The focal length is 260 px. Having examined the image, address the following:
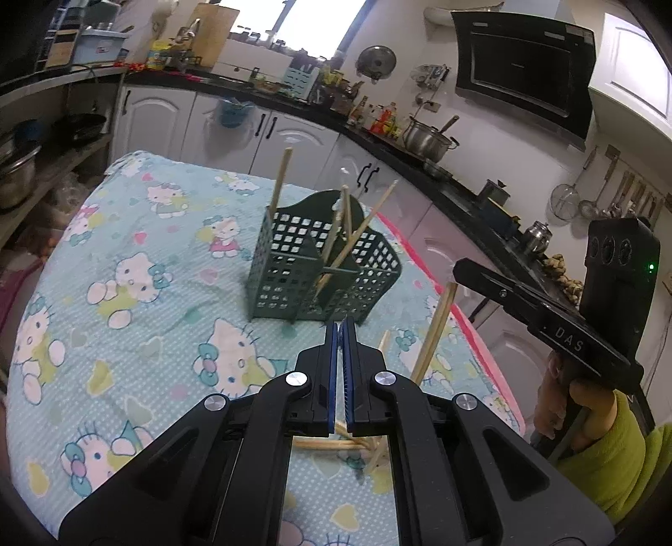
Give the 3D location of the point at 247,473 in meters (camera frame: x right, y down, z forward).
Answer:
(-0.019, 0.045, 0.041)

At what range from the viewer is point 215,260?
0.352m

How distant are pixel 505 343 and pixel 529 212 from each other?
755mm

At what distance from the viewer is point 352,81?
156.0 centimetres

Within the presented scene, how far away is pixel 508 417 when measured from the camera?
13.33 inches

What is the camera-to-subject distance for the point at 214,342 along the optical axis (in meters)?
0.256

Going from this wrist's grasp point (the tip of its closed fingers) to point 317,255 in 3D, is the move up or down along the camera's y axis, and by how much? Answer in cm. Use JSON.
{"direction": "up", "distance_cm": 4.9}

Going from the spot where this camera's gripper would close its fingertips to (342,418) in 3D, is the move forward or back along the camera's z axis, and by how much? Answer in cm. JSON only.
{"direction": "forward", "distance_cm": 11.9}

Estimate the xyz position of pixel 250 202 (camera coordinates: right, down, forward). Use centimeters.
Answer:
(-18.3, -13.9, 52.1)

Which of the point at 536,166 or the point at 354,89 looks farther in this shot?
the point at 354,89

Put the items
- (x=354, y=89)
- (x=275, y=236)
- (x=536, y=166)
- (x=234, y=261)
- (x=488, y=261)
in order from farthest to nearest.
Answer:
(x=354, y=89)
(x=536, y=166)
(x=488, y=261)
(x=234, y=261)
(x=275, y=236)

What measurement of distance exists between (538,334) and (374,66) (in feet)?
6.819

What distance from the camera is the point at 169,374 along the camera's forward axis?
0.659 ft

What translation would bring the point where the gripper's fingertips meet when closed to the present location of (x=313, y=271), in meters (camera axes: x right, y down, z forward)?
(-0.025, -0.030, 0.154)

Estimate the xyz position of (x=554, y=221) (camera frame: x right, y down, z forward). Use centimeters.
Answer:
(96.1, -20.1, 82.2)

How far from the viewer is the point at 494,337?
56.5 cm

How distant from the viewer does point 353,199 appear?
1.060ft

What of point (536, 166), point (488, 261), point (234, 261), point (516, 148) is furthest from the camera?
point (516, 148)

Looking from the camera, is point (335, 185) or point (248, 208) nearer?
point (248, 208)

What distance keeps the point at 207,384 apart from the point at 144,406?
0.071 meters

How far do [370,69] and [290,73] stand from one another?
602 mm

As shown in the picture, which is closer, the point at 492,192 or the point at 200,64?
the point at 492,192

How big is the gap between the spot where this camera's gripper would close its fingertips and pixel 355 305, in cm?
22.9

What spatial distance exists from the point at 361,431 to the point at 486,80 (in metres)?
1.613

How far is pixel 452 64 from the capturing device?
127.4cm

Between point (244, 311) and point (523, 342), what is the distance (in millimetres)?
617

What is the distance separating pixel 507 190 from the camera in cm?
102.9
